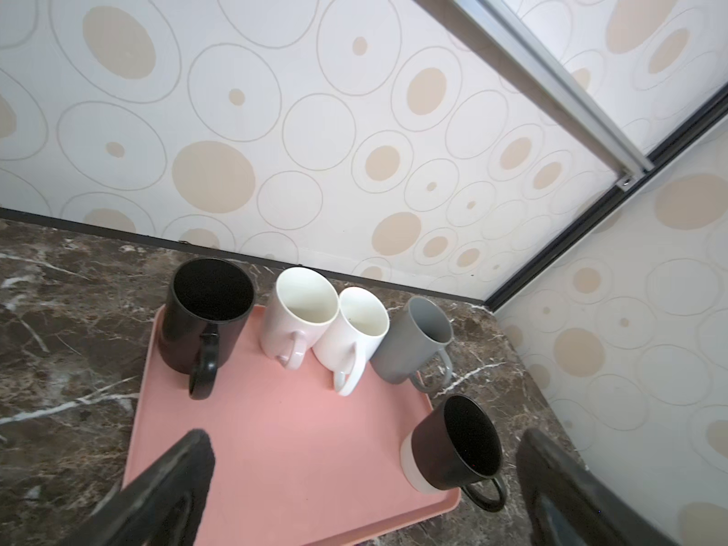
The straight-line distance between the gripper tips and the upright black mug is 23.7 cm.
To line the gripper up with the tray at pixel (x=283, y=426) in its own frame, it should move 8.8 cm left and 22.0 cm down.
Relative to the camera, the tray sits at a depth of 35.4 cm.
